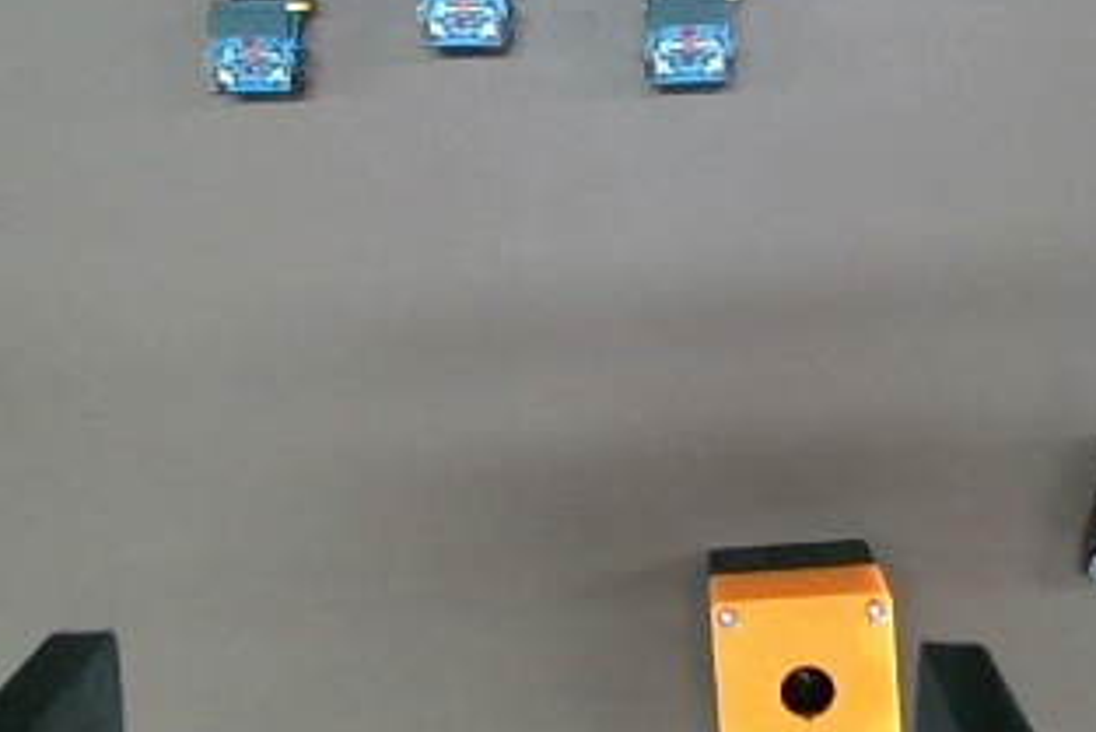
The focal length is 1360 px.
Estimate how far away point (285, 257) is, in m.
0.595
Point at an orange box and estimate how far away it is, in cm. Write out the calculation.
Location: (796, 614)
Edges: (715, 671), (897, 659)
Size in pixels = sqrt((897 - 715)**2 + (671 - 659)**2) = 182 px
Real size ~ 7.2 cm
Depth = focal length * real size / size in pixels = 1360 * 7.2 / 182 = 53.8 cm
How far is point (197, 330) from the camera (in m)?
0.599
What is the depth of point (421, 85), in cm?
58.5
